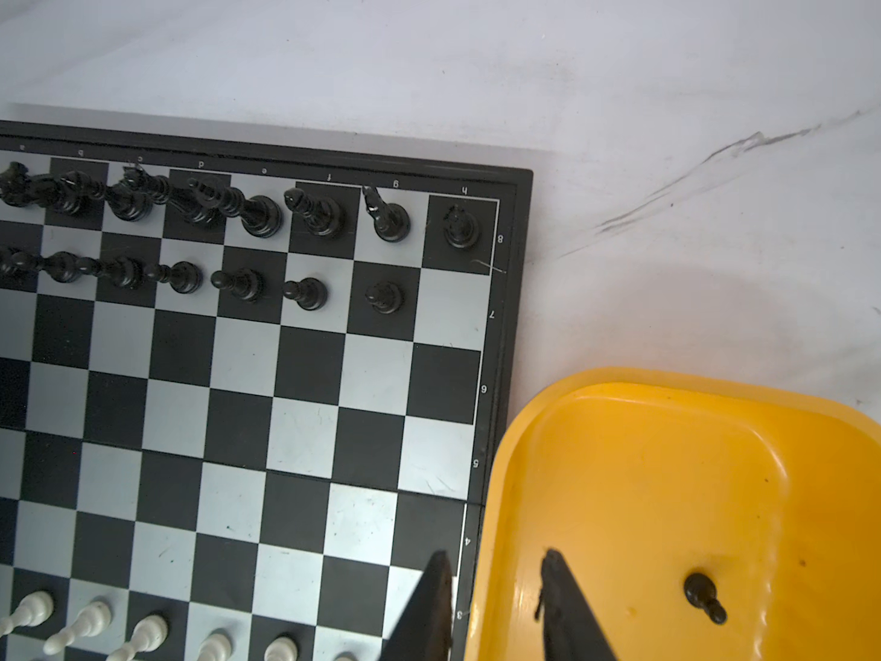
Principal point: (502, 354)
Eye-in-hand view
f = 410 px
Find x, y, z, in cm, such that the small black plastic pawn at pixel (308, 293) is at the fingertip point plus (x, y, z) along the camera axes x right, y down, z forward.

(-8.9, -7.3, 10.5)

